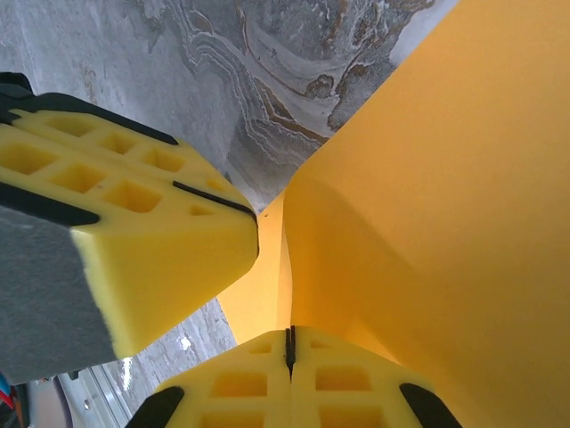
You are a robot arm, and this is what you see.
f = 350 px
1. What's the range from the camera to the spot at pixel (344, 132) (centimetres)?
9.7 cm
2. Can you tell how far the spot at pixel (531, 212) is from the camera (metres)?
0.070 m
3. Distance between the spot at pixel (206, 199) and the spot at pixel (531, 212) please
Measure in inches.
2.8 in
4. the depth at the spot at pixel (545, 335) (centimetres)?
7.1 cm
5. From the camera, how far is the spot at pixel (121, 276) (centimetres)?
6.7 cm
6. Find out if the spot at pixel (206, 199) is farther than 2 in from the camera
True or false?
true
